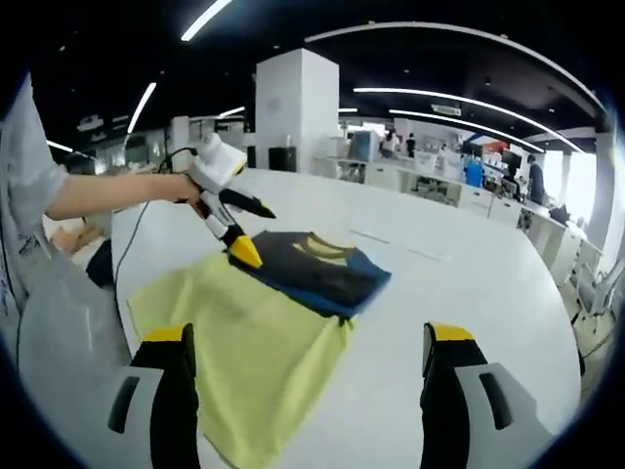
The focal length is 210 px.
Q1. Point [168, 339] and point [376, 98]: distance in m?
A1. 6.83 m

Q2. Between point [274, 127] and point [422, 90], which is further from where the shot was taken?
A2. point [422, 90]

Q3. Looking at this photo, what's the depth of point [291, 88] in m?
A3. 2.51 m

Q4. Roughly how much farther back than point [285, 251] is point [376, 98] in m?
A4. 4.56 m

Q5. What depth does the camera see point [354, 277] at in m?
A5. 0.37 m

